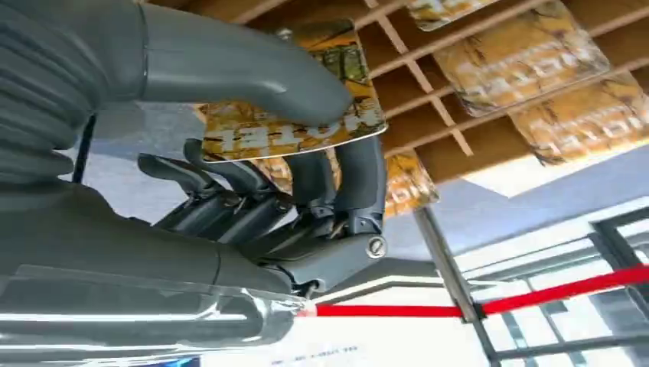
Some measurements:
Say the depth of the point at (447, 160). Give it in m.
0.219

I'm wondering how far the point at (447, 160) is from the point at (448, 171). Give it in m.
0.008

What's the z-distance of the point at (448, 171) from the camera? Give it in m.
0.217

